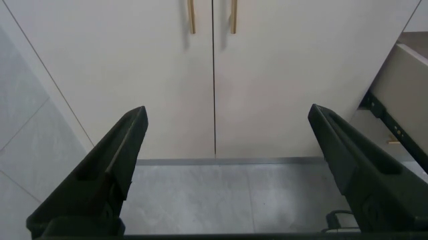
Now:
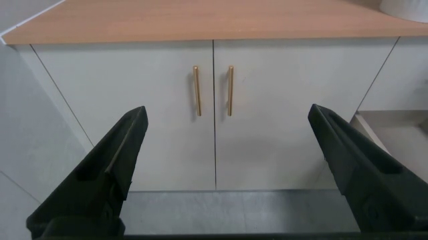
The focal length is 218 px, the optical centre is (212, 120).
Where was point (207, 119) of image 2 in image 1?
[204, 45]
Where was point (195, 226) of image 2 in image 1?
[191, 203]
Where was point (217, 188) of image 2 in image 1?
[216, 156]
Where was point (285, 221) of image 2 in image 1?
[298, 198]
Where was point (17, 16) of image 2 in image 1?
out of view
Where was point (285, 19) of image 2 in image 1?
out of view
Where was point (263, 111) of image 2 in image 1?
[277, 32]
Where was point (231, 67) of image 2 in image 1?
out of view
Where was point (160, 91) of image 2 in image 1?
out of view
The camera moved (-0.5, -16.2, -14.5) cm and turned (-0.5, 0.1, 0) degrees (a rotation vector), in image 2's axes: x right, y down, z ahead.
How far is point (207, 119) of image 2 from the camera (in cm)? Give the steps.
Match in image 1: (204, 45)
Lens distortion: small
Corrected for the turn = (204, 45) rotated by (0.5, -0.1, 0) degrees = (204, 43)
Parallax in y = 43 - 119 = -76 px
Pixels from centre = 43 - 120 = -77 px
Depth = (focal length × move down - pixels from centre × move ahead) / parallax = (218 × (-16.2) - (-77) × (-14.5)) / (-76) = (-3531.6 - 1116.5) / (-76) = -4648.1 / (-76) = 61.2 cm
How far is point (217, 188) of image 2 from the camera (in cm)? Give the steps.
Match in image 1: (216, 156)
Lens distortion: small
Corrected for the turn = (216, 156) rotated by (0.5, -0.1, 0) degrees = (216, 154)
Parallax in y = 154 - 188 = -34 px
Pixels from centre = 154 - 120 = 34 px
Depth = (focal length × move down - pixels from centre × move ahead) / parallax = (218 × (-16.2) - 34 × (-14.5)) / (-34) = (-3531.6 - (-493)) / (-34) = -3038.6 / (-34) = 89.4 cm
